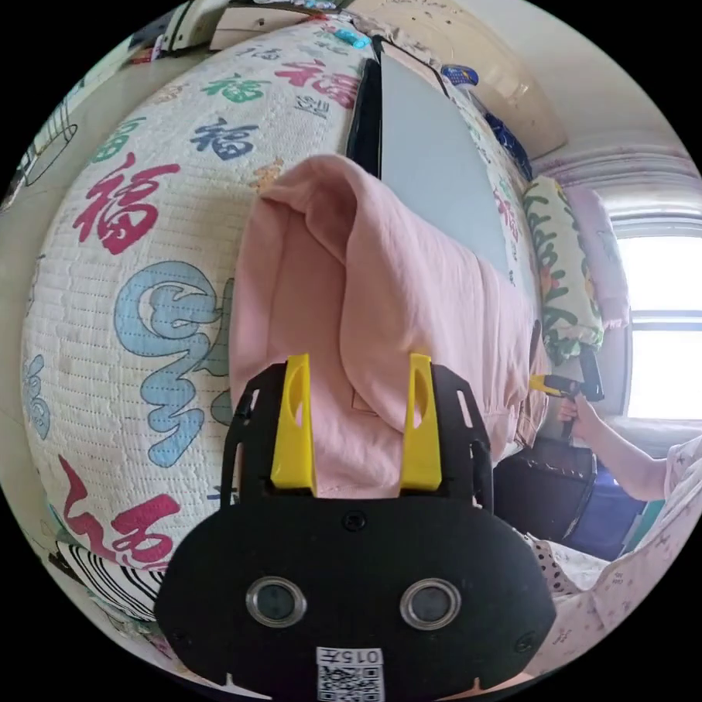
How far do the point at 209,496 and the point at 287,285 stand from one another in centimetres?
22.7

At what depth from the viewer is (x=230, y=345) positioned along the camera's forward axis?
6.84 inches

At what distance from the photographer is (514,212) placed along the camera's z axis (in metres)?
0.692

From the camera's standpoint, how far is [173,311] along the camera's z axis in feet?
0.515

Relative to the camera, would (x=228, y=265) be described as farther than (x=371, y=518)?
Yes

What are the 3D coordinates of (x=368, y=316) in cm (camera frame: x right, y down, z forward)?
(1.7, -3.2, 20.1)

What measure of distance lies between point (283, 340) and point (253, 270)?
0.236 ft

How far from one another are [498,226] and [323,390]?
71.5 centimetres

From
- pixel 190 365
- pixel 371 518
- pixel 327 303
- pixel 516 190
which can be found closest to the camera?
pixel 371 518

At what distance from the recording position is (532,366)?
2.066 feet

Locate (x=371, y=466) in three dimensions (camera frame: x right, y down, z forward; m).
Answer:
(0.024, 0.139, 0.240)

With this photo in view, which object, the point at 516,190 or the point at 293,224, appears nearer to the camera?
the point at 293,224

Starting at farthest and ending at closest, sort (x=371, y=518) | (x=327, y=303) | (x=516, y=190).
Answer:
(x=516, y=190) → (x=327, y=303) → (x=371, y=518)

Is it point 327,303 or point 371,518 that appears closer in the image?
point 371,518

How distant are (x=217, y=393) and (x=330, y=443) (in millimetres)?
125

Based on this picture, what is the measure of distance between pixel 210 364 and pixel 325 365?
0.370ft

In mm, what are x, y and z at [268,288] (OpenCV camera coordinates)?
(-78, -58, 190)

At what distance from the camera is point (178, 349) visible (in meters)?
0.160

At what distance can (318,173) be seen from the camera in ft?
0.538

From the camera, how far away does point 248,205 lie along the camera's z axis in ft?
0.614

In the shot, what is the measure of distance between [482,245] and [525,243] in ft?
2.159

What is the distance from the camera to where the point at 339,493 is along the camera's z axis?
0.739 feet

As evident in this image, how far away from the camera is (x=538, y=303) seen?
0.788 meters
